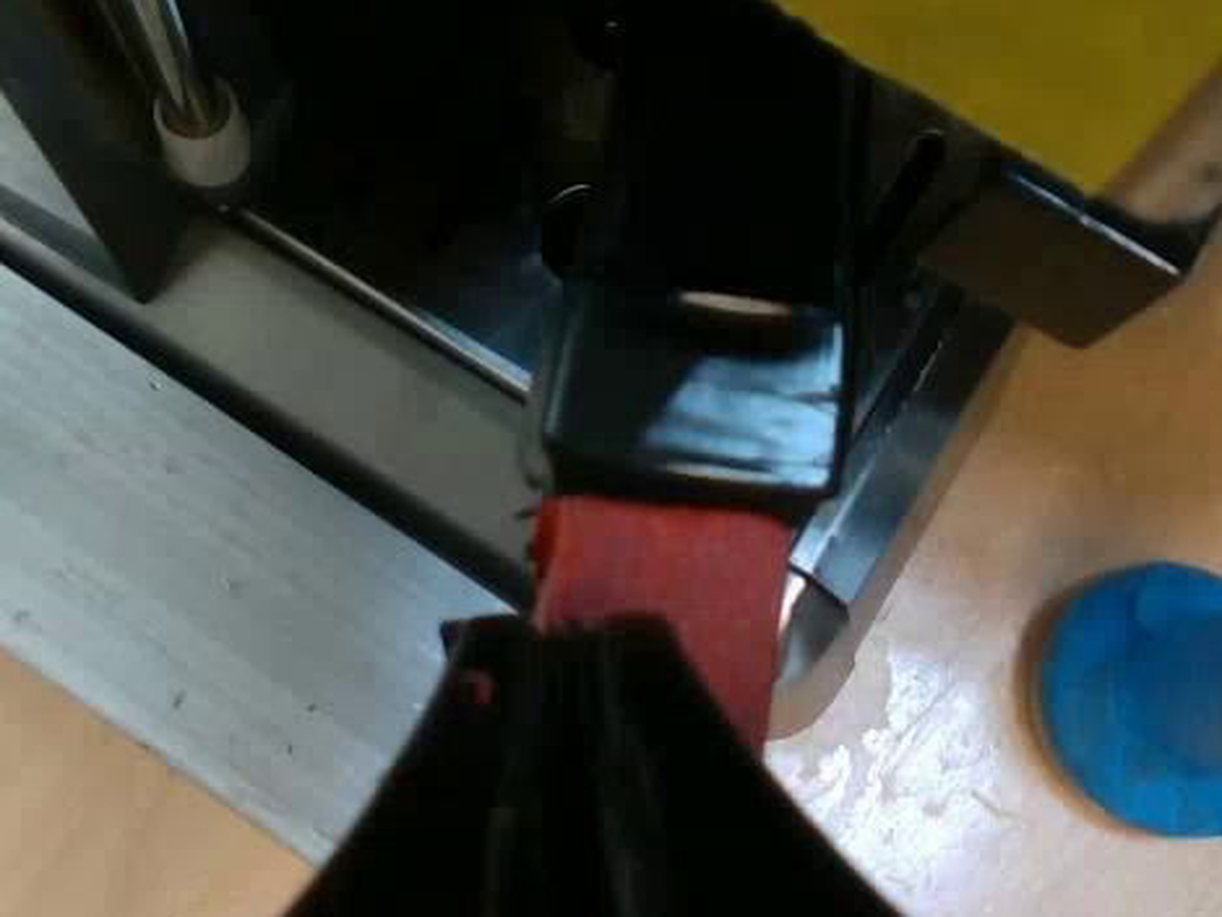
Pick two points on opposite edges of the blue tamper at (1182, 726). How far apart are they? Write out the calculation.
Physical size ≈ 4.9 cm
Edges: (1182, 566), (1182, 837)
Size in the image = 837 - 566 = 271 px
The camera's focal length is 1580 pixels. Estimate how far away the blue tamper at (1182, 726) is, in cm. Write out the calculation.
Distance from the camera = focal length * physical size / size in the image = 1580 * 4.9 / 271 = 28.6 cm
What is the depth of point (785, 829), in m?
0.085
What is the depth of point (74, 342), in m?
0.261
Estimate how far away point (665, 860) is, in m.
0.083
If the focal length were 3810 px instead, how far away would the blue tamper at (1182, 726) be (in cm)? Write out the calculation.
Distance from the camera = focal length * physical size / size in the image = 3810 * 4.9 / 271 = 68.9 cm
